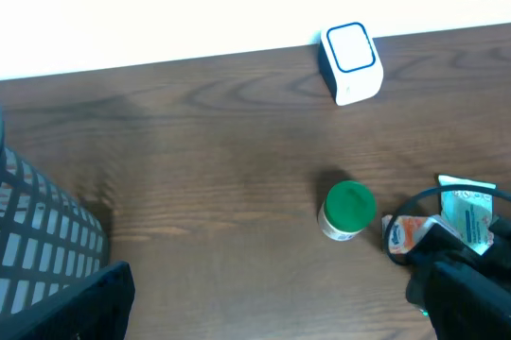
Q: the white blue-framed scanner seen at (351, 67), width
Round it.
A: 0.10 meters
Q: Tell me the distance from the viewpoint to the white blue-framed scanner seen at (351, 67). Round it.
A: 0.52 meters
